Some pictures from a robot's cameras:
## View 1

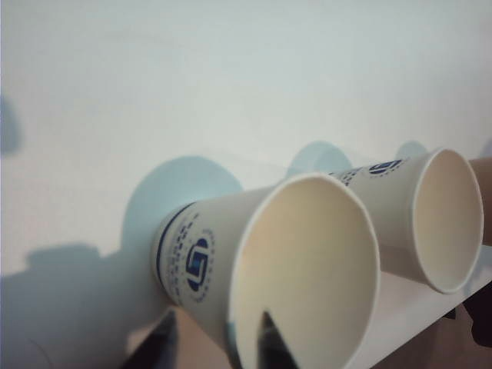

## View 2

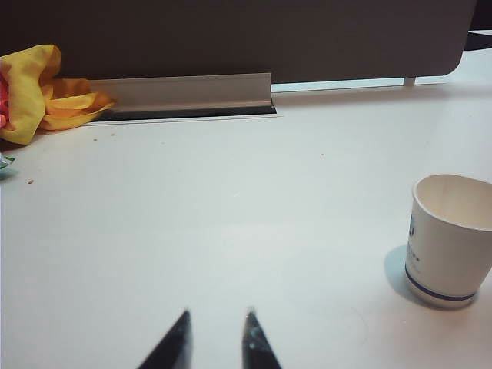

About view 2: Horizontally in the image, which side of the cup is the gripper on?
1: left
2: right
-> 1
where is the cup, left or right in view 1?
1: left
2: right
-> 2
